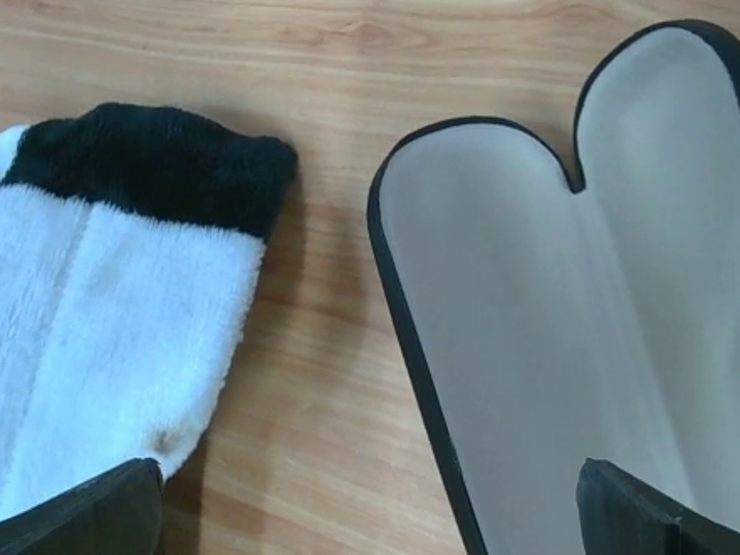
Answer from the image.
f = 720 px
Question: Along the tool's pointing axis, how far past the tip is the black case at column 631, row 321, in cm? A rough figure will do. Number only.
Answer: 6

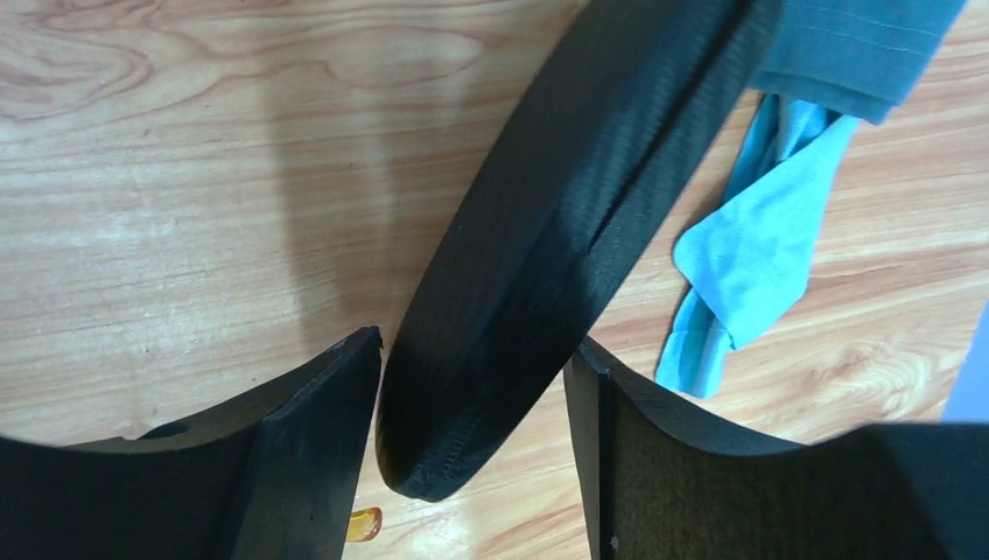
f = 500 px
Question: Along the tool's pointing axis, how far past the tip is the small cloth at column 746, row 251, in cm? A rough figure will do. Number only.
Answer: 5

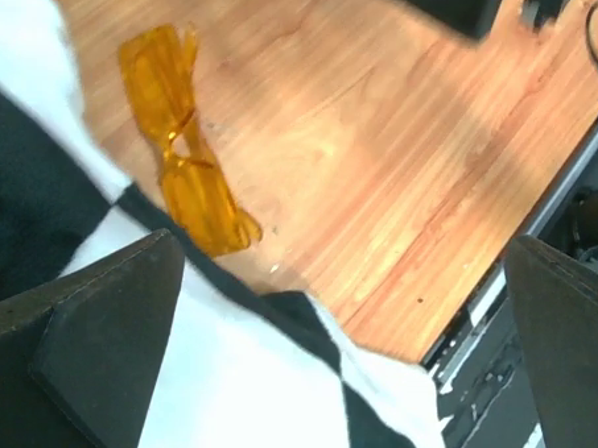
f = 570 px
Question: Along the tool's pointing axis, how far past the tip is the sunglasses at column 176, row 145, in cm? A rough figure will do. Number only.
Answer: 15

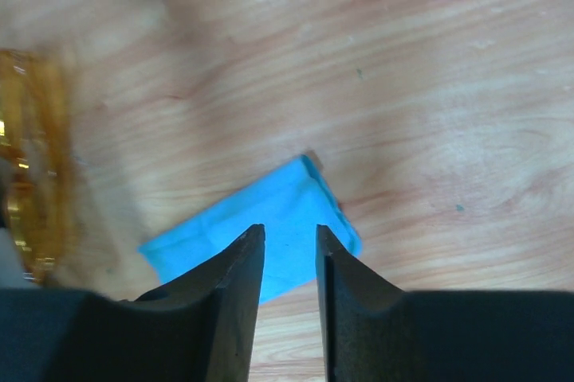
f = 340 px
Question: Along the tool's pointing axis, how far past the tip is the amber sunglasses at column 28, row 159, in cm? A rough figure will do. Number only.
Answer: 8

